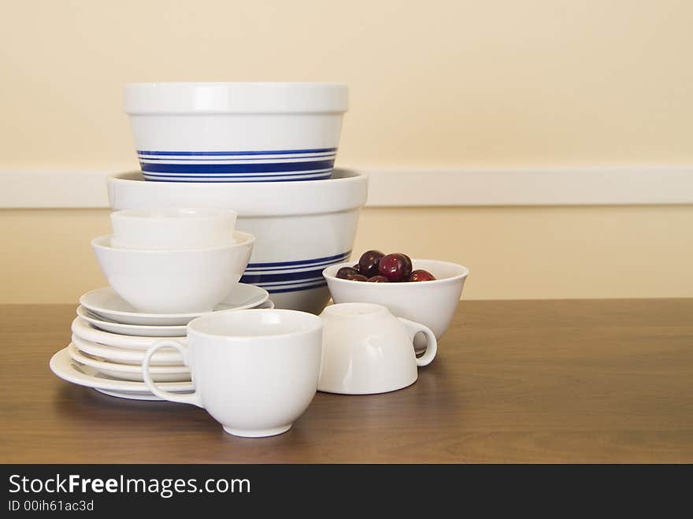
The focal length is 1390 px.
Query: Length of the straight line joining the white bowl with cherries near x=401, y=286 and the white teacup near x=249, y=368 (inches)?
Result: about 8.0 in
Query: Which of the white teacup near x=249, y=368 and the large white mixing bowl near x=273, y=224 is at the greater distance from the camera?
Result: the large white mixing bowl
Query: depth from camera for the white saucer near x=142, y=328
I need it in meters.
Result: about 0.985 m
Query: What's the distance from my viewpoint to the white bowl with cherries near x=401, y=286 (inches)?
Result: about 41.6 in
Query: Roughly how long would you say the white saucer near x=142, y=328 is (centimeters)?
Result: about 13.6 cm
